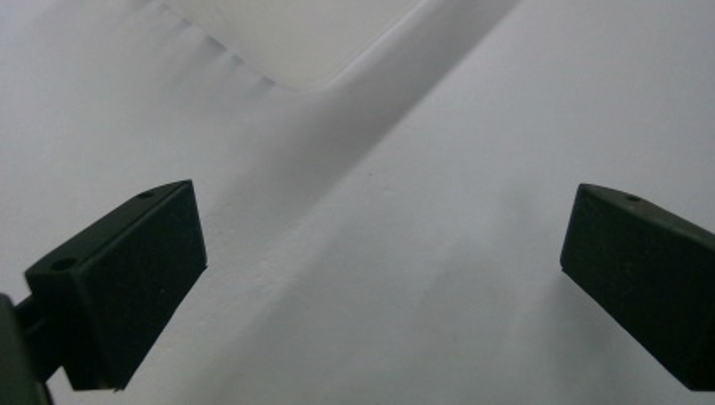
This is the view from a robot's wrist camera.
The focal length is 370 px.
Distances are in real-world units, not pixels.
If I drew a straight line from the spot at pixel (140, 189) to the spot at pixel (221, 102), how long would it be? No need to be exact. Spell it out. Two inches
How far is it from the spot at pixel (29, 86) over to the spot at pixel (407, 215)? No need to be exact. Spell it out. Nine inches
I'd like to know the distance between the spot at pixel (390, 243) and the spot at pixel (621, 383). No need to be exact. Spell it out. Three inches
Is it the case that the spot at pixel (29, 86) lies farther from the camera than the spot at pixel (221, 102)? Yes
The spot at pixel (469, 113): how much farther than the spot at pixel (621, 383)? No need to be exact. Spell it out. Two inches
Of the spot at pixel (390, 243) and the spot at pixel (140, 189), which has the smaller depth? The spot at pixel (390, 243)
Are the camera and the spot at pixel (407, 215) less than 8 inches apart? Yes
